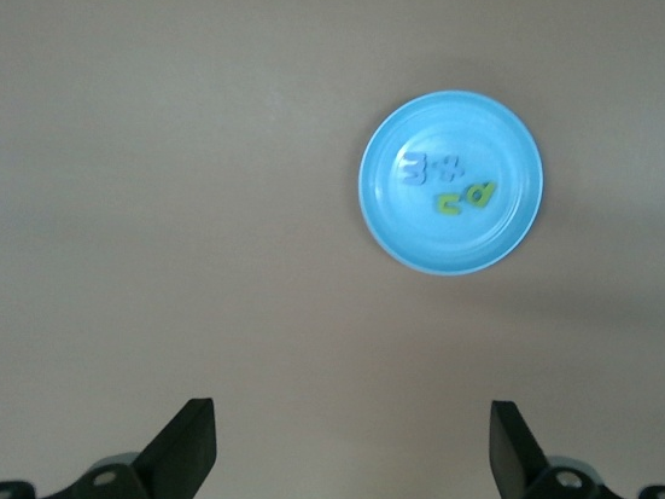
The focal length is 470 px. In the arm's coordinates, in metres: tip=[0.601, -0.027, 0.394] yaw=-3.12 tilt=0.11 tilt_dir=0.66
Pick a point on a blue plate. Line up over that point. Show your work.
Blue plate: pixel (451, 178)
Where the gripper would land: (402, 253)
Error right in the image ≈ 0.056 m
Error up in the image ≈ 0.084 m
Image right, in the arm's axes = (cos(yaw), sin(yaw)) = (cos(-3.12), sin(-3.12)) = (-1.000, -0.022)
Image up, in the arm's axes = (-sin(yaw), cos(yaw)) = (0.022, -1.000)
Move = error right * image right + error up * image up = 0.056 * (-1.000, -0.022) + 0.084 * (0.022, -1.000) = (-0.054, -0.085) m
Goal = tip + move = (0.601, -0.027) + (-0.054, -0.085) = (0.547, -0.112) m
Distance to move = sqrt((-0.054)^2 + (-0.085)^2) = 0.101 m
Already lined up (within 0.02 m)? 0.101 >= 0.02, so no
